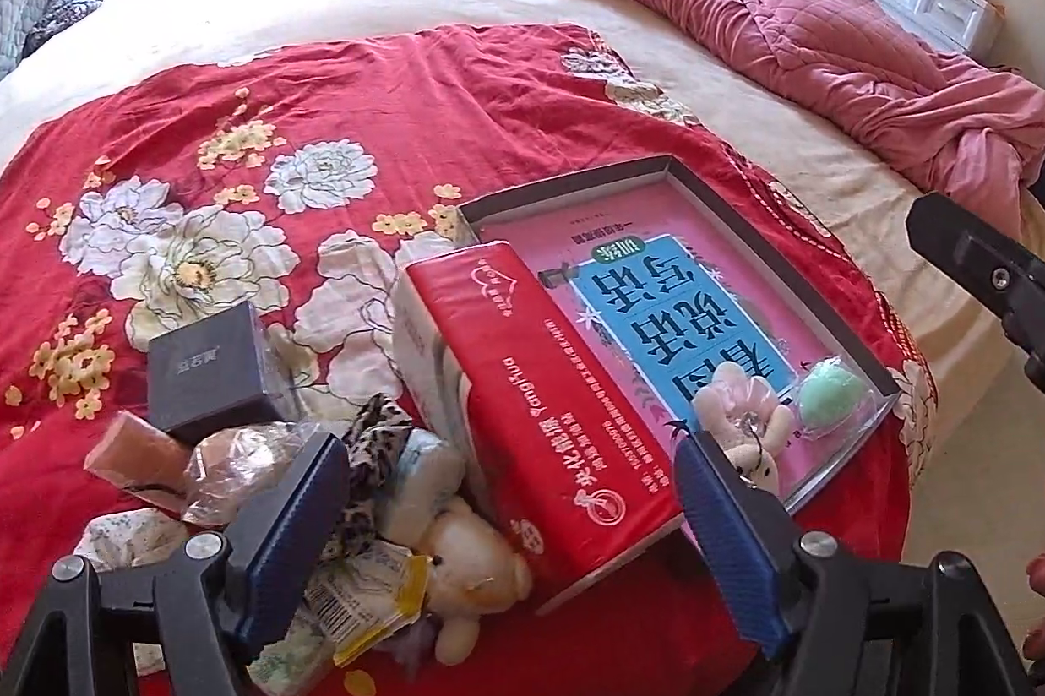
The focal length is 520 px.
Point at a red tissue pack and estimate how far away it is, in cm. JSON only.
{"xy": [563, 429], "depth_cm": 21.9}
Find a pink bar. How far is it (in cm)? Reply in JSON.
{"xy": [128, 454], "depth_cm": 19.3}
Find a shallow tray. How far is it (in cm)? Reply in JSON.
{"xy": [656, 171], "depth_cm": 47.3}
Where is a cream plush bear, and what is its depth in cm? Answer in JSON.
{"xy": [470, 573], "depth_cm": 20.5}
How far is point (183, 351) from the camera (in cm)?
25.2
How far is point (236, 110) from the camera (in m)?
0.497
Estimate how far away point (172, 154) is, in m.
0.454
